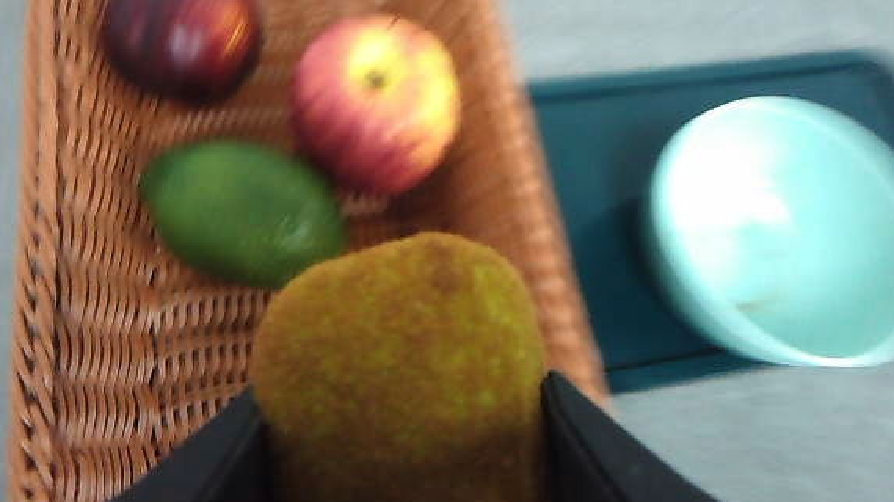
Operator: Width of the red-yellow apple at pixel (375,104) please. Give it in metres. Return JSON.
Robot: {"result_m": 0.066}
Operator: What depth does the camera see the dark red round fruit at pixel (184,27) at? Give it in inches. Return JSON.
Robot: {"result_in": 11.3}
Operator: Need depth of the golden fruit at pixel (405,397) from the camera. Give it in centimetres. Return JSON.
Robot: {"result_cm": 9.4}
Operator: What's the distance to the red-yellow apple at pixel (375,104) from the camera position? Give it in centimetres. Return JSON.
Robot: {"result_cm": 27.3}
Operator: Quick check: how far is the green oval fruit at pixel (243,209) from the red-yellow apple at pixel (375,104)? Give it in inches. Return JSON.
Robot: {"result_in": 2.5}
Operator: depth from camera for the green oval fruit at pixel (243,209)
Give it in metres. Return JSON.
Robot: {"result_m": 0.265}
